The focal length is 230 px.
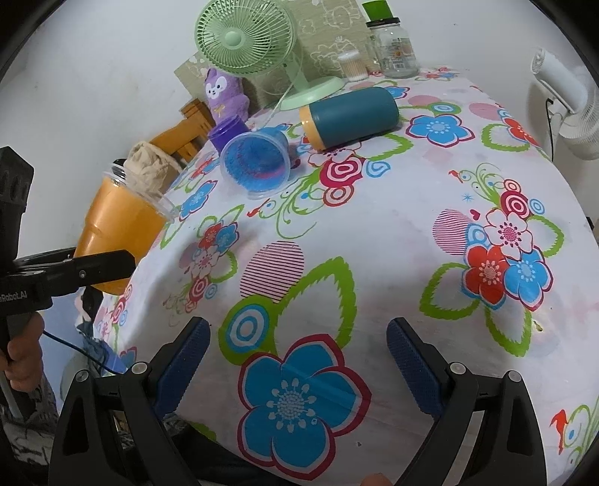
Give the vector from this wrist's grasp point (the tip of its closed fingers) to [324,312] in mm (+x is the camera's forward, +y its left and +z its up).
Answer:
(12, -16, 1)

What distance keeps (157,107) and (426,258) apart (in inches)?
38.48

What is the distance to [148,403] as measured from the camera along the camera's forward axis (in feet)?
0.157

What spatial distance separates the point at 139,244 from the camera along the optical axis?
126mm

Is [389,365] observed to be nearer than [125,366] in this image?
Yes

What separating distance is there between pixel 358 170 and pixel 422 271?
0.125m

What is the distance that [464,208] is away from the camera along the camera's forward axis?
133mm

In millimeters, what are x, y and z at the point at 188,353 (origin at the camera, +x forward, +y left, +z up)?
(84, 47, -42)

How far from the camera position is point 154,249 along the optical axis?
0.330m

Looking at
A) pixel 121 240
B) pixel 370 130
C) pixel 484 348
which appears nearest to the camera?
pixel 484 348

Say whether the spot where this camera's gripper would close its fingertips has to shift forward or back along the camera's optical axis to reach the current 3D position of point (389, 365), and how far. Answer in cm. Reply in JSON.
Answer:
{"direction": "back", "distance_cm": 2.4}

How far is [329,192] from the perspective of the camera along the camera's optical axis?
0.206 m

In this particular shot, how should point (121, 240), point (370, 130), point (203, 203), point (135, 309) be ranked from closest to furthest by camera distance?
1. point (121, 240)
2. point (370, 130)
3. point (135, 309)
4. point (203, 203)

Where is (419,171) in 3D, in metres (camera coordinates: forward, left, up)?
(0.171, -0.106, 0.073)

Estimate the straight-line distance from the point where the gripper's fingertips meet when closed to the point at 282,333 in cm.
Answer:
2.4

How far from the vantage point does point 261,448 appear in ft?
0.332

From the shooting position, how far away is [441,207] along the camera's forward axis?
0.467 ft

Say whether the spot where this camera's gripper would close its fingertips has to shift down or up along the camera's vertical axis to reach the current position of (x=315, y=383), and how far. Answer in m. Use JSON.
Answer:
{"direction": "down", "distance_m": 0.036}

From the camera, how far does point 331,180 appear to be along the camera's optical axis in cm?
21.5

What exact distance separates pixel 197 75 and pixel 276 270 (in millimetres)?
746

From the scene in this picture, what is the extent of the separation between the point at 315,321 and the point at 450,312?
8.2 cm

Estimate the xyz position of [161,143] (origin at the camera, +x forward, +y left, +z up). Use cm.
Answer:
(73.3, 55.2, 45.5)

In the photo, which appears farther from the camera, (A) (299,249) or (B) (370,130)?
(B) (370,130)

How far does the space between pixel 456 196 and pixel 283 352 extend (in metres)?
0.169

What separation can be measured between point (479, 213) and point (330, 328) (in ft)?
0.436

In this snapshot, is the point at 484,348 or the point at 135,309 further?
the point at 135,309

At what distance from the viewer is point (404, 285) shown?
0.416ft
